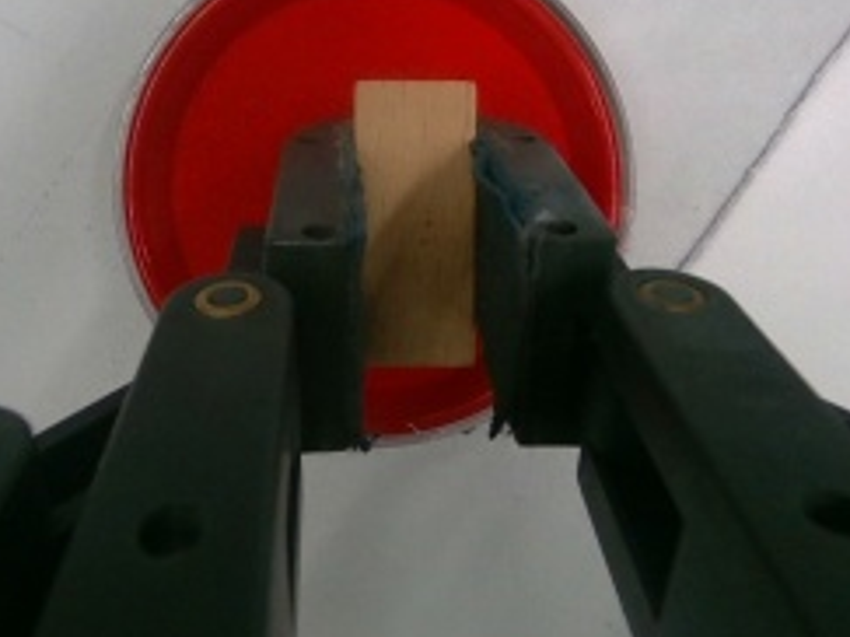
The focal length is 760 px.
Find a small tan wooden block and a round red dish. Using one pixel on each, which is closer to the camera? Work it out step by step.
Small tan wooden block: at (414, 117), depth: about 9.4 cm
Round red dish: at (362, 1), depth: about 11.5 cm
Comparison: 9.4 < 11.5
Answer: small tan wooden block
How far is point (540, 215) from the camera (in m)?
0.079
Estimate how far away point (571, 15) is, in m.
0.115
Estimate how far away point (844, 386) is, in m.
0.129
